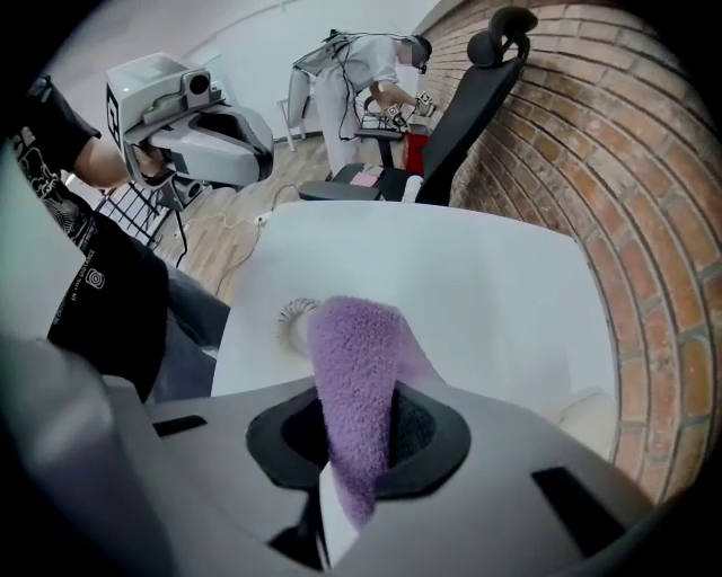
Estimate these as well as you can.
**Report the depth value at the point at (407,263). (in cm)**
roughly 19.4 centimetres

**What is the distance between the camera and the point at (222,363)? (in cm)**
roughly 15.0 centimetres

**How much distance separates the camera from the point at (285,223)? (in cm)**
roughly 23.1 centimetres

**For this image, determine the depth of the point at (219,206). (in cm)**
roughly 152.4 centimetres

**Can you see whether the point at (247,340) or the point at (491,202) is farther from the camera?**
the point at (491,202)

